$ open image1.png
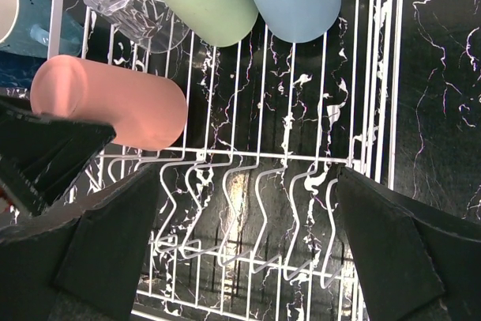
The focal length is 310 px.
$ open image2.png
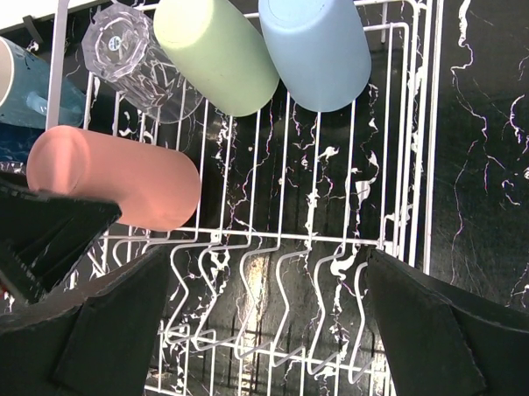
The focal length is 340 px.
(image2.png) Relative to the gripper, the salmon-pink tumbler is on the left.
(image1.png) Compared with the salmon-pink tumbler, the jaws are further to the right in the image.
